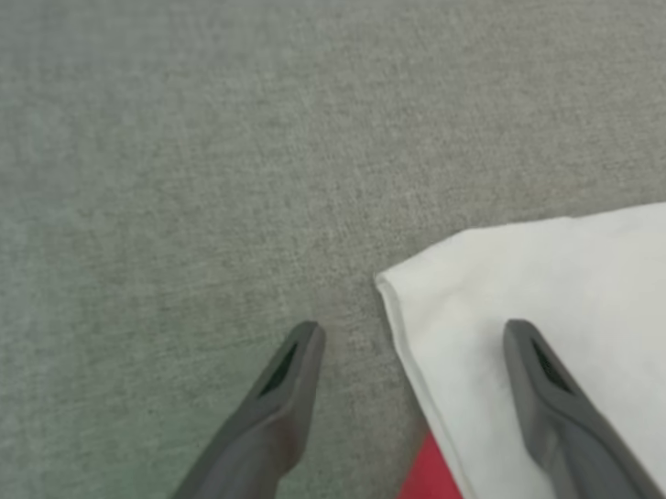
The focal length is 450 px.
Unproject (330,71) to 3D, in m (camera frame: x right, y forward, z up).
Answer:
(-0.001, 0.130, 0.050)

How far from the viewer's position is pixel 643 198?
0.12 meters

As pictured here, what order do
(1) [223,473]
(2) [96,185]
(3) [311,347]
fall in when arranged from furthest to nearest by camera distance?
(2) [96,185]
(3) [311,347]
(1) [223,473]

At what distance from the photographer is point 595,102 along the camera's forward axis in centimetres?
13.1

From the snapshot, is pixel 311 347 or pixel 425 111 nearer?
pixel 311 347

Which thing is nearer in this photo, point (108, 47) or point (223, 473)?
point (223, 473)

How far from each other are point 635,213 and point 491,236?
0.04 m

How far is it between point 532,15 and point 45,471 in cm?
18.0

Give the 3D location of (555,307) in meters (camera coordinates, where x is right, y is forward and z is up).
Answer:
(0.054, 0.104, -0.014)

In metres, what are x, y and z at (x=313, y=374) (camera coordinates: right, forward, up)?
(-0.004, 0.091, -0.025)

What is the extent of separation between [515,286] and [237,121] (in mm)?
82

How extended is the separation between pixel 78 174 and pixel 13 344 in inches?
1.60

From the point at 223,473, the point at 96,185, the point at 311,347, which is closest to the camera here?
the point at 223,473

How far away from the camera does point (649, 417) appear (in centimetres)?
9.4

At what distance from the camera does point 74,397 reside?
9.9 cm

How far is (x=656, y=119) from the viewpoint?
0.427 ft

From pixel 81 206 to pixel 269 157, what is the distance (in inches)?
1.74

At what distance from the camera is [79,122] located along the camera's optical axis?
0.12m

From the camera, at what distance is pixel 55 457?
0.314 feet

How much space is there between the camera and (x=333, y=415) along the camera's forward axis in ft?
0.33

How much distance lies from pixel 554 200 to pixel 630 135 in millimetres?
38

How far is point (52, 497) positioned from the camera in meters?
0.09
